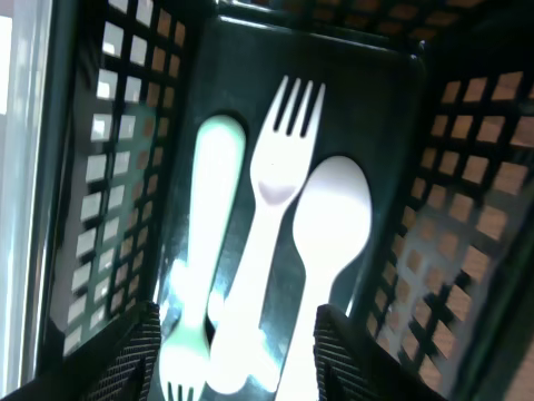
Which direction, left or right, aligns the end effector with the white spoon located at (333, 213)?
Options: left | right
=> right
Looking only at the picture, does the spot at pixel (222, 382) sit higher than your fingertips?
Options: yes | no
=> no
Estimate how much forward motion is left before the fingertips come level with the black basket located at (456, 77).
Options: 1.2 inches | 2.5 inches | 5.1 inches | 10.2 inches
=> 2.5 inches
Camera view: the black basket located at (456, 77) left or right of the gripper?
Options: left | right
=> right
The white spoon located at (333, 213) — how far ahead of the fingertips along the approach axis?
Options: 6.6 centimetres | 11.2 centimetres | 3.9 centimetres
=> 6.6 centimetres
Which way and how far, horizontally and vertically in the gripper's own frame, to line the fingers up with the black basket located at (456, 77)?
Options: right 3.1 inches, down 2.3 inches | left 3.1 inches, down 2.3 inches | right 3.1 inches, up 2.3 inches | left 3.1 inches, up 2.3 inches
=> right 3.1 inches, up 2.3 inches
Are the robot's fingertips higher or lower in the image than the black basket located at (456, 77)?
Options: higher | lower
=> lower
